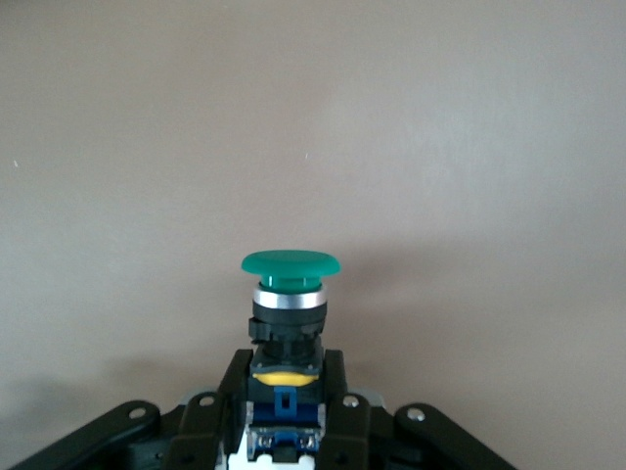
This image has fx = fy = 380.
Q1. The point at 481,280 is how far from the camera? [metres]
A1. 0.307

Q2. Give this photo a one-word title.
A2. Button

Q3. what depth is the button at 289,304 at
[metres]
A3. 0.138

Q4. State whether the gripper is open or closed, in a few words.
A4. Closed around an object

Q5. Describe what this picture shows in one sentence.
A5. A black gripper holds a green mushroom-shaped push button with a silver collar and a black, yellow and blue body against a plain beige-grey surface.

